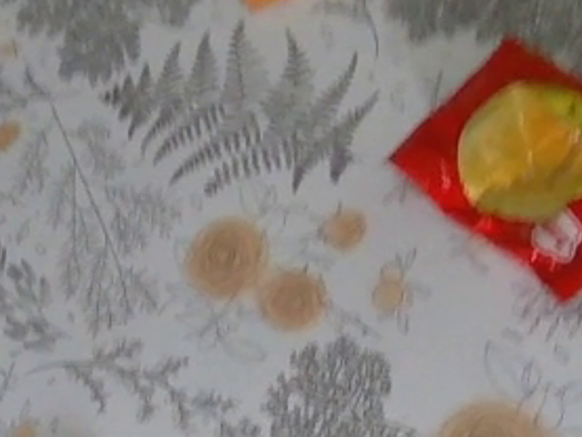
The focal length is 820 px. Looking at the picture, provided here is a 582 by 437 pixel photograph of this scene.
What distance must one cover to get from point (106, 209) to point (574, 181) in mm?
224

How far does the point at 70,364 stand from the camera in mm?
385

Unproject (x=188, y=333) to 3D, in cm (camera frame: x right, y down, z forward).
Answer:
(-4.8, 5.3, 37.4)

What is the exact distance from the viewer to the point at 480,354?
1.087 ft

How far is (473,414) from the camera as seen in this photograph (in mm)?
321

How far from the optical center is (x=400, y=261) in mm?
360

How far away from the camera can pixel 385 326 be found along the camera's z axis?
0.348m

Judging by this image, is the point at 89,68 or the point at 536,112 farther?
the point at 89,68

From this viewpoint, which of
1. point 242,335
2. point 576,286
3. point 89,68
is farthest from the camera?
point 89,68

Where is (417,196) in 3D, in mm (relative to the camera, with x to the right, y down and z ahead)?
(54, -9, 373)

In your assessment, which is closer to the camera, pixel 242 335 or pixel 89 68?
pixel 242 335

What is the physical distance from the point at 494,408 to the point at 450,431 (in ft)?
0.061

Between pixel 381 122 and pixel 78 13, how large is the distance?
0.714 feet

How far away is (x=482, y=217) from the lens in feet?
1.133

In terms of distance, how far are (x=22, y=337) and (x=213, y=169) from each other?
12.9 cm

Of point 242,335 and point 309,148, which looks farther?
point 309,148

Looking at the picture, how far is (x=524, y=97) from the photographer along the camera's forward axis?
0.355 metres

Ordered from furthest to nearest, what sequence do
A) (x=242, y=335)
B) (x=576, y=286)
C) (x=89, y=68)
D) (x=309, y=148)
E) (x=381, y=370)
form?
(x=89, y=68) > (x=309, y=148) > (x=242, y=335) > (x=381, y=370) > (x=576, y=286)

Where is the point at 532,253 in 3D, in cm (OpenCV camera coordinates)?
(9.0, 1.4, 32.4)

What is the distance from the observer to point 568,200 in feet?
1.083

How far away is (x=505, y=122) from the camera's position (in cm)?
35.4

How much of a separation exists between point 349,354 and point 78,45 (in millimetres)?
263

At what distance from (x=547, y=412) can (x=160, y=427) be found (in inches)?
6.28
